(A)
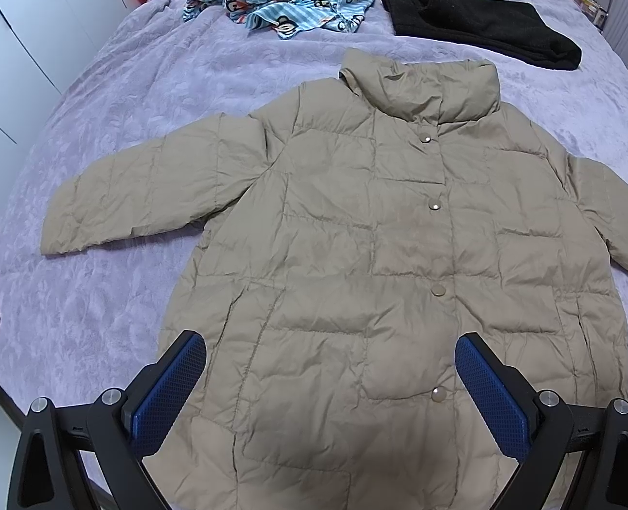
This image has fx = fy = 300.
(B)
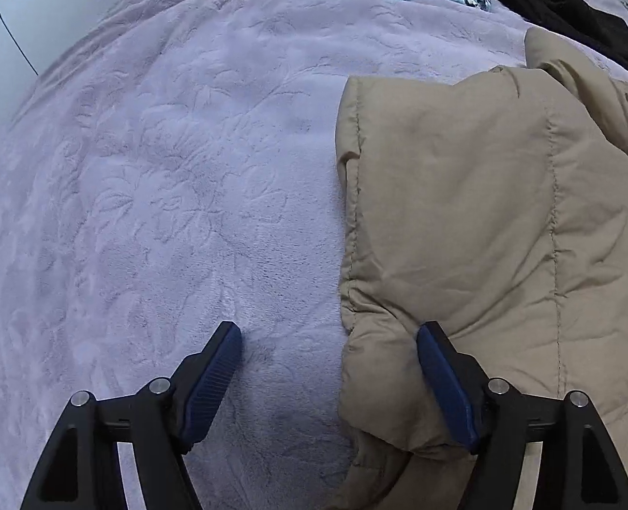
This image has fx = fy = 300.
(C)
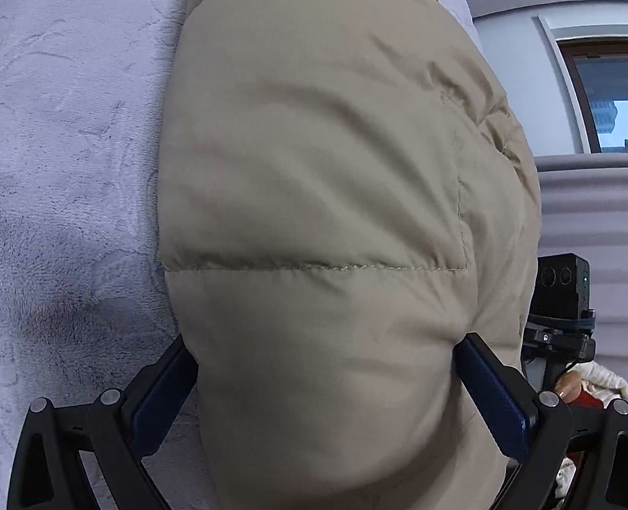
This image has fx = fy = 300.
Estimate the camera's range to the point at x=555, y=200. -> 32.9 inches.
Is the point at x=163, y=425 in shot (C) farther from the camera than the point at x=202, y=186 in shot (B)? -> No.
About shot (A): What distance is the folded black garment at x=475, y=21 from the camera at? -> 16.6 inches.
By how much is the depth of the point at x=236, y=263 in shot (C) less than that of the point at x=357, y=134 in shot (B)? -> 1.5 inches.
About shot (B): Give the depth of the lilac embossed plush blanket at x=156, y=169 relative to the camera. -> 7.1 inches.
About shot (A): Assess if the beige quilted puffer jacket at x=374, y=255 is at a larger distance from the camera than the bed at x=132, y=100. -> No.
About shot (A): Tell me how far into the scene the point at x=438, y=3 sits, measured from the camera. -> 15.7 inches.
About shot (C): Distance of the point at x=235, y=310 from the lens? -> 3.2 inches.
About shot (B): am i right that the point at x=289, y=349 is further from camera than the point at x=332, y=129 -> No.
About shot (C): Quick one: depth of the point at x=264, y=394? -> 3.2 inches.
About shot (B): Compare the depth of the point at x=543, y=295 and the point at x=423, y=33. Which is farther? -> The point at x=423, y=33.
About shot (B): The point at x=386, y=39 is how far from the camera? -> 8.1 inches.
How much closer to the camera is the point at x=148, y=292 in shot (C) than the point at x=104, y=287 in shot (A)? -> 8.9 inches.
